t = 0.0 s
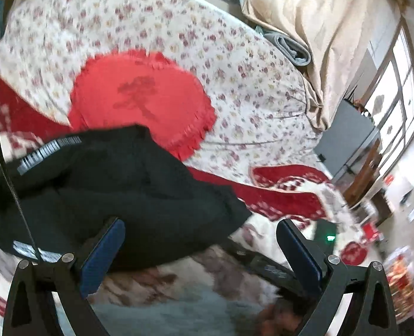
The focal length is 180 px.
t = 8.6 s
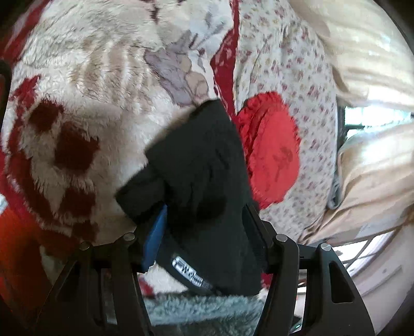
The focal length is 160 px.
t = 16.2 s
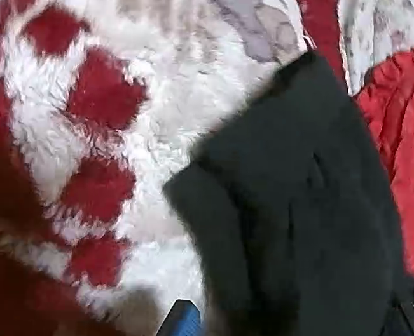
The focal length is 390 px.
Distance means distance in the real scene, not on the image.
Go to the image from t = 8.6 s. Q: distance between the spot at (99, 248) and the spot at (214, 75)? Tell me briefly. Roughly 34.3 cm in a straight line.
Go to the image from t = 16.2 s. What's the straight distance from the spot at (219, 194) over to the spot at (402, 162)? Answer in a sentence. I get 38.6 cm.
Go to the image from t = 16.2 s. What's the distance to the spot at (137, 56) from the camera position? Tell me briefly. About 14.9 cm from the camera.
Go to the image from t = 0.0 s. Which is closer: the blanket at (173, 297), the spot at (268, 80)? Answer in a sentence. The blanket at (173, 297) is closest.
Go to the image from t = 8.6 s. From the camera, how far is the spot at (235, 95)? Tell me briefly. About 44.6 cm from the camera.
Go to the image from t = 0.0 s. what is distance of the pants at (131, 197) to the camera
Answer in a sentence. It's 30.5 cm away.
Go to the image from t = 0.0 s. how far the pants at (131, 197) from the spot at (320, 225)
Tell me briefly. About 30.0 cm, straight-line.
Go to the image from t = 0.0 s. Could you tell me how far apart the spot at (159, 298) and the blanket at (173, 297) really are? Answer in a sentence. They're about 2.3 cm apart.
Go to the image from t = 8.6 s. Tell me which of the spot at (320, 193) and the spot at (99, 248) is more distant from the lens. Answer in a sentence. My answer is the spot at (320, 193).
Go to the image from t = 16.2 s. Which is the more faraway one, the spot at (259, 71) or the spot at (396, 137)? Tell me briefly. The spot at (396, 137), by depth.
